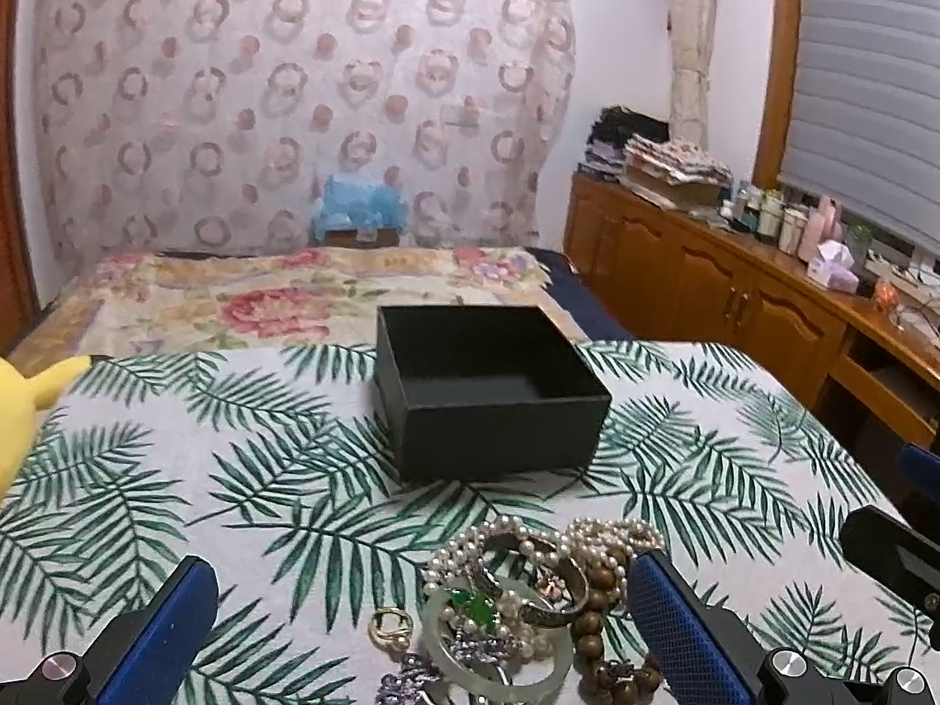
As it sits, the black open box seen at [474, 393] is 6 cm tall.
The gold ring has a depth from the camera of 22 cm.
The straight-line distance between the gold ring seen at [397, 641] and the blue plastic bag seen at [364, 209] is 202 cm.
